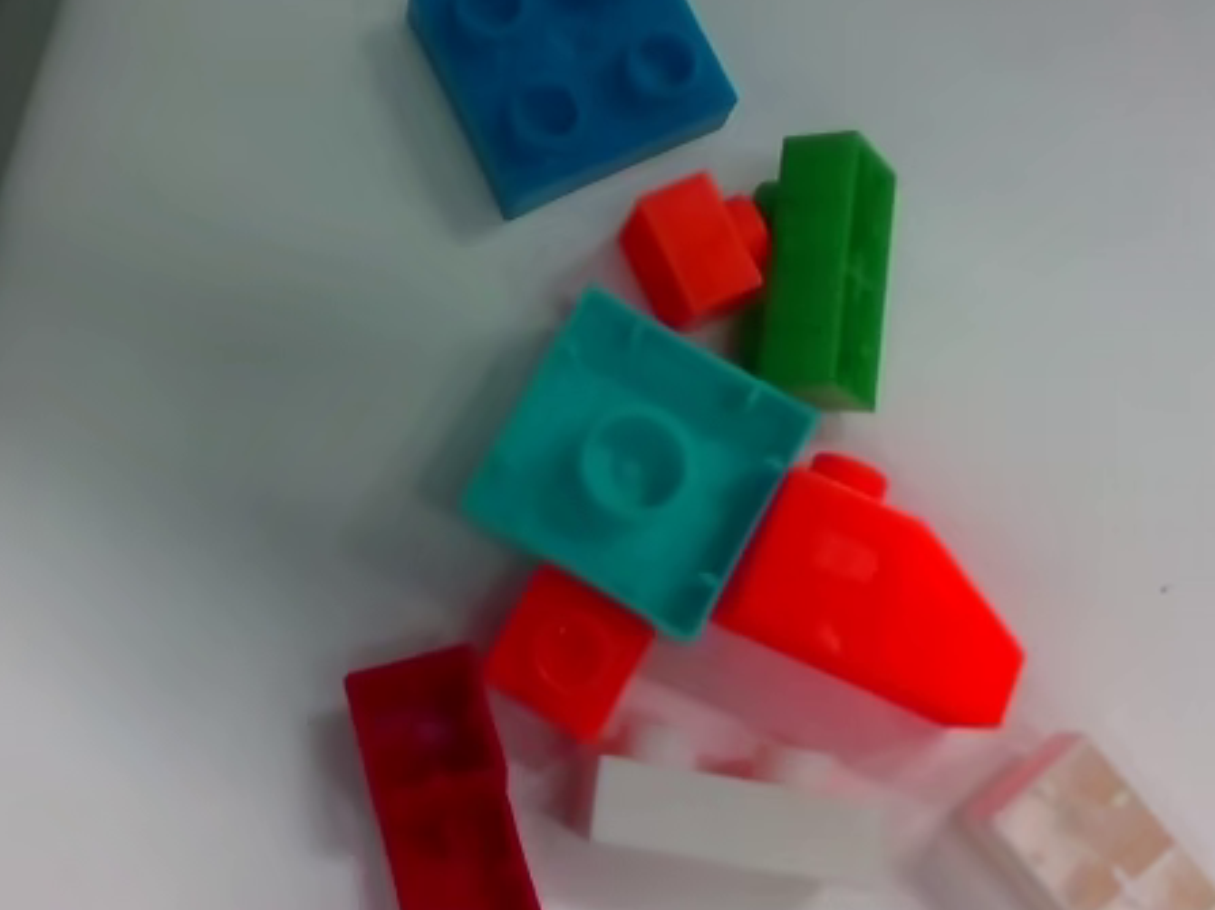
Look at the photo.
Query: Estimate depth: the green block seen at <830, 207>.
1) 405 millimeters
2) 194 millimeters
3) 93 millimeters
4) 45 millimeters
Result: 2)
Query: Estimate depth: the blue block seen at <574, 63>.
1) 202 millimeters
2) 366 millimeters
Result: 1)
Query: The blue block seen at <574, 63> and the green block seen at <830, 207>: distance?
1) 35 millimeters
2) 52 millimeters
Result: 1)
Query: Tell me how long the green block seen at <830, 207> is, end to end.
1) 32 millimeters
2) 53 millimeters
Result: 1)
